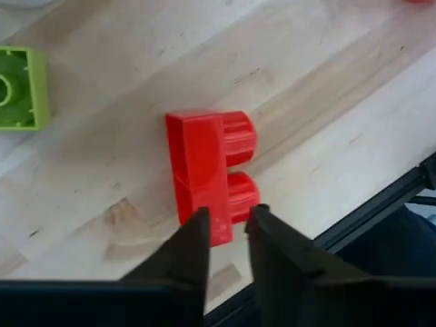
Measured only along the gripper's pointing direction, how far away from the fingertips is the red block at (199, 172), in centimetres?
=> About 2.3 centimetres.
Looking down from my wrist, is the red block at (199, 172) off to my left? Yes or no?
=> Yes.
